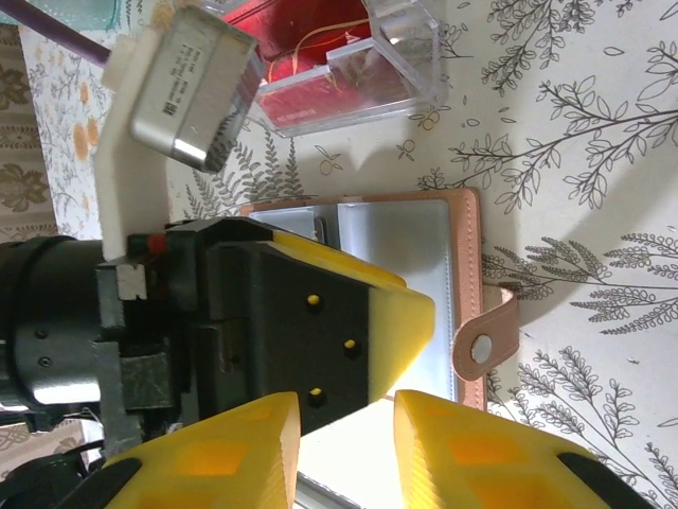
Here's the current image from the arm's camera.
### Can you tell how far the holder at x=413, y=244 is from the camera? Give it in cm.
18.4 cm.

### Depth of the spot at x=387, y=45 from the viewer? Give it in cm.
It's 14.8 cm away.

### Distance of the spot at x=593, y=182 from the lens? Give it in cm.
14.2 cm.

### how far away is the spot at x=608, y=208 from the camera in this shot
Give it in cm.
Its depth is about 14.1 cm.

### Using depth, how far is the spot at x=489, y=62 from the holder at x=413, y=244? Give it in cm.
Somewhere around 7.8 cm.

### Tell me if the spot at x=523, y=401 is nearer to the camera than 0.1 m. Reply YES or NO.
NO

